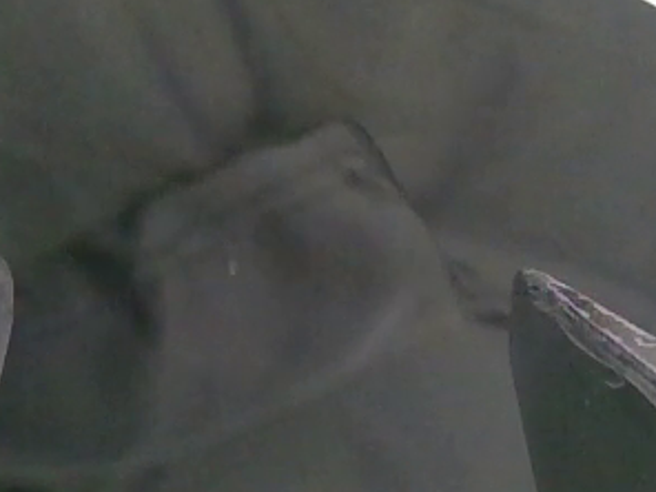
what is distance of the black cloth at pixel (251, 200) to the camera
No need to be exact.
roughly 23 centimetres

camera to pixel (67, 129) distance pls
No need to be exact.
roughly 20 centimetres

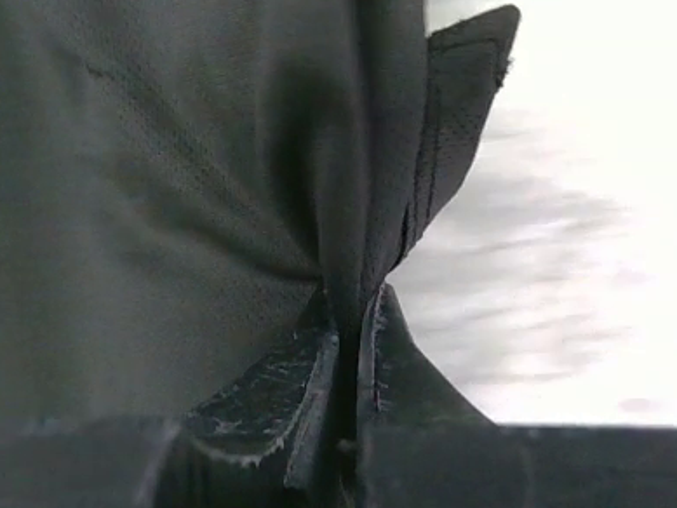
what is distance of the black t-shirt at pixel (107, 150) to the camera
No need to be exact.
roughly 20 centimetres

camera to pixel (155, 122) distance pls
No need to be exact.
roughly 20 centimetres

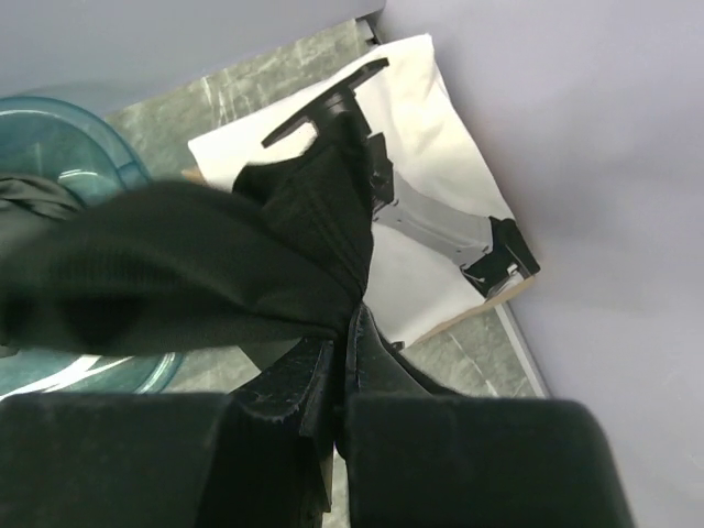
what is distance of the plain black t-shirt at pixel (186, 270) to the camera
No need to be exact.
roughly 12 centimetres

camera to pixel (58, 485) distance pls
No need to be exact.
roughly 3 centimetres

